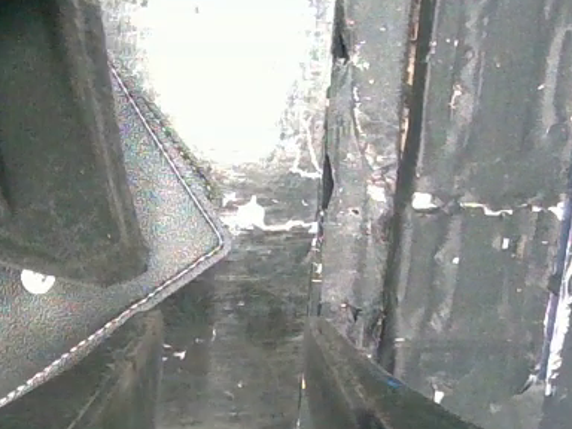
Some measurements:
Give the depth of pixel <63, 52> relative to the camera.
101 mm
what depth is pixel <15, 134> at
108 mm
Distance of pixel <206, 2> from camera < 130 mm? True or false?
false
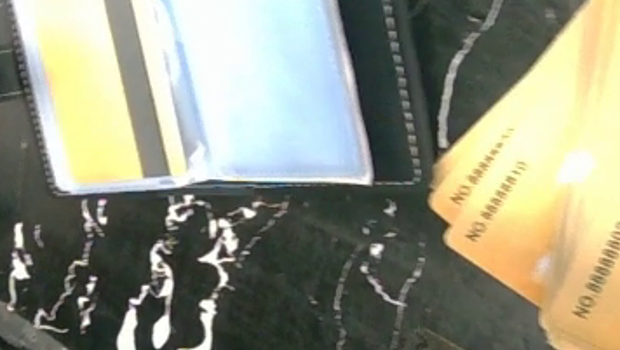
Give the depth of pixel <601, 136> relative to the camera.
183 mm
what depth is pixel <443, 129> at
210 mm
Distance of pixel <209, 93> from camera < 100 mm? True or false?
false
